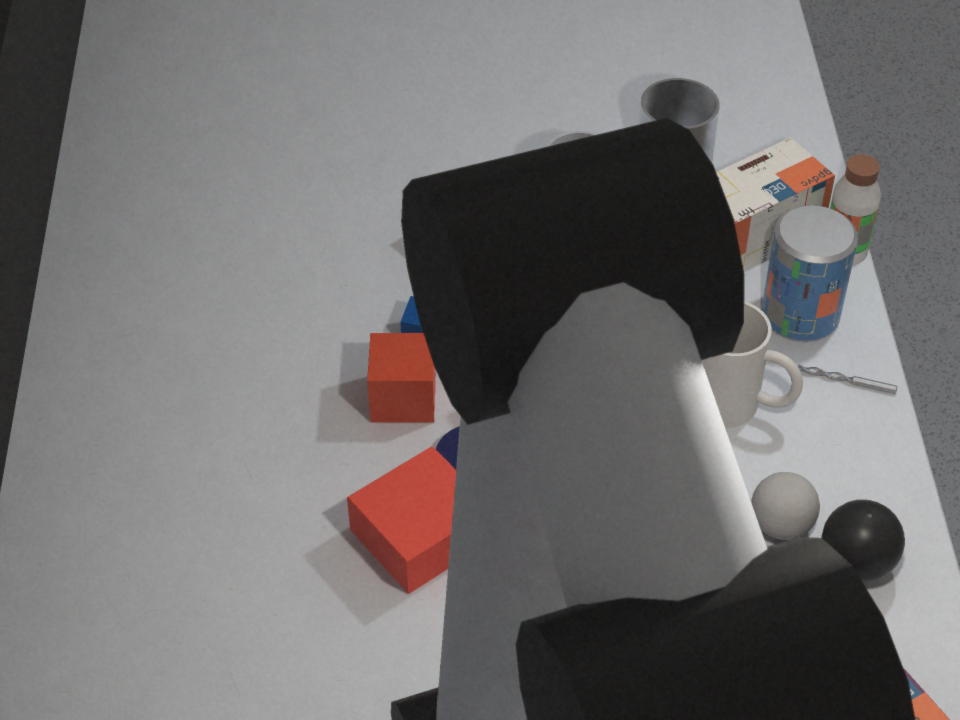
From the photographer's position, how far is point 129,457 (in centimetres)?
151.4

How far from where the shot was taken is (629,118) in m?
1.816

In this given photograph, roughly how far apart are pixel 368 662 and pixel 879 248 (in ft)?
5.408

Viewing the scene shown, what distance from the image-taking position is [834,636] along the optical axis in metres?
0.599

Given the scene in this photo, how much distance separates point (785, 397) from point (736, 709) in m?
0.942

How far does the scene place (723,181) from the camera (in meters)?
1.636

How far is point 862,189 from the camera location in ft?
5.263

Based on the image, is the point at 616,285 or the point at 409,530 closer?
the point at 616,285

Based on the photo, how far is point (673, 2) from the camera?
1.949 m

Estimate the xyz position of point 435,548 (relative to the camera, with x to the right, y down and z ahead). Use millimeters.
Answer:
(-36, 153, 1398)

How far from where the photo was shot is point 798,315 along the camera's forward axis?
1.574 metres

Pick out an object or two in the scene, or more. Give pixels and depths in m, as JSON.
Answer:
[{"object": "can", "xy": [809, 272], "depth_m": 1.532}, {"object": "cube", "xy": [400, 379], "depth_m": 1.497}]

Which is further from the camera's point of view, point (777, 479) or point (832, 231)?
point (832, 231)

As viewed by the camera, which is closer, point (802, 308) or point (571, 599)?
point (571, 599)

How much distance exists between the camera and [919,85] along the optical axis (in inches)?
120.54

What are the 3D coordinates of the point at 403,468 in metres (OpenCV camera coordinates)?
(-0.064, 0.091, 1.445)

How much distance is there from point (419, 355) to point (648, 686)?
944 millimetres

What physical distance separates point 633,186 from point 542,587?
0.282m
